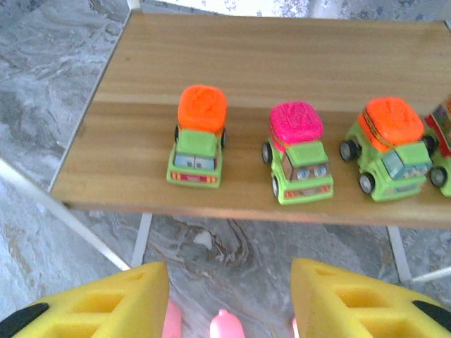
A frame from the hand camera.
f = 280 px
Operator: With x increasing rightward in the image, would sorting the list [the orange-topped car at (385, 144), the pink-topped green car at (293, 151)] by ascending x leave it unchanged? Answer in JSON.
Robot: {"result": "no"}
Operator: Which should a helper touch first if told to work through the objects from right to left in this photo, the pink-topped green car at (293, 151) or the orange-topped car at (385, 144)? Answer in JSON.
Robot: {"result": "the orange-topped car"}
